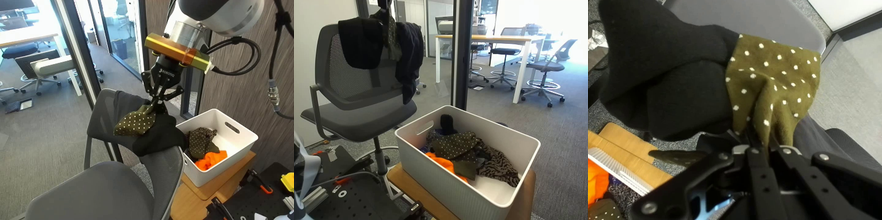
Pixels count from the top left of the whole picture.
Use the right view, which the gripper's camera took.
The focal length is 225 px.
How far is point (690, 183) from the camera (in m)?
0.099
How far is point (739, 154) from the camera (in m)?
0.129
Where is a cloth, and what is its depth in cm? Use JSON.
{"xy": [774, 79], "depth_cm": 16.8}
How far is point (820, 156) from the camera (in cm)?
12.1
